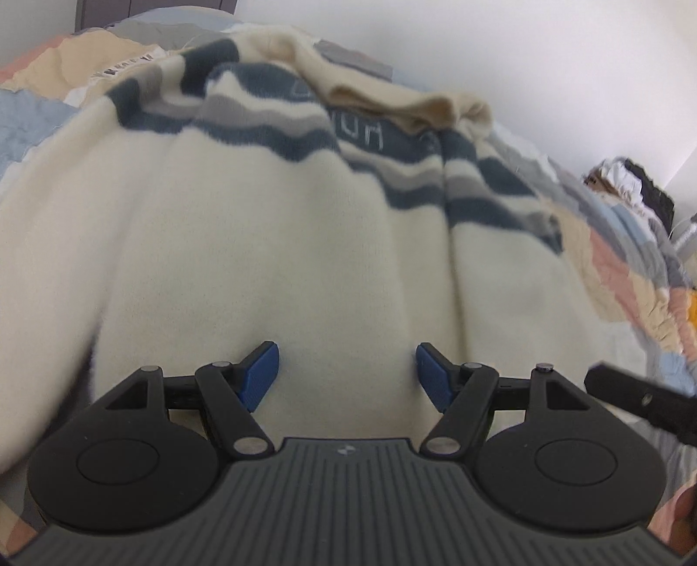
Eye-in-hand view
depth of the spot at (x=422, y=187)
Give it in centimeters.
It's roughly 28.9 cm from the lens.
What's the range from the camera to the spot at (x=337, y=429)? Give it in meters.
Roughly 0.139 m.
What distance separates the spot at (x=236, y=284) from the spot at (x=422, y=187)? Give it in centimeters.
Looks like 19.7 cm.
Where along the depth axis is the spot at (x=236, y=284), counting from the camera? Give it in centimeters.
I'd estimate 16.2 cm.
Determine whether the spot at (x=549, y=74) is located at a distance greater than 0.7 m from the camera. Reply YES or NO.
YES
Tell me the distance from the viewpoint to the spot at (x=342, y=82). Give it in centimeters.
32.5 cm.
